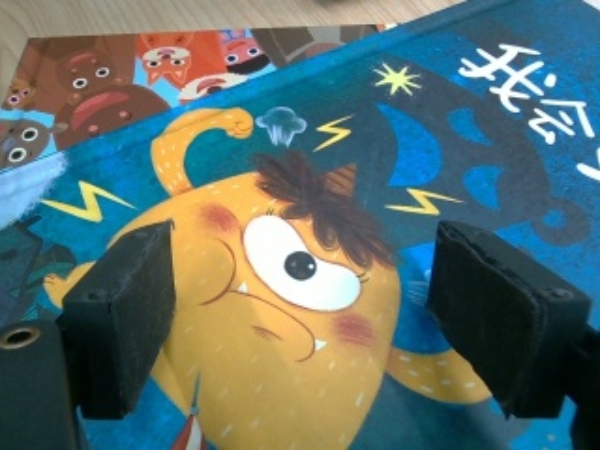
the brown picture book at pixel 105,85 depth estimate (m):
0.153
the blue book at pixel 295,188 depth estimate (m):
0.123
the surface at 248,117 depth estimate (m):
0.137
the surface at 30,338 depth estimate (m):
0.057
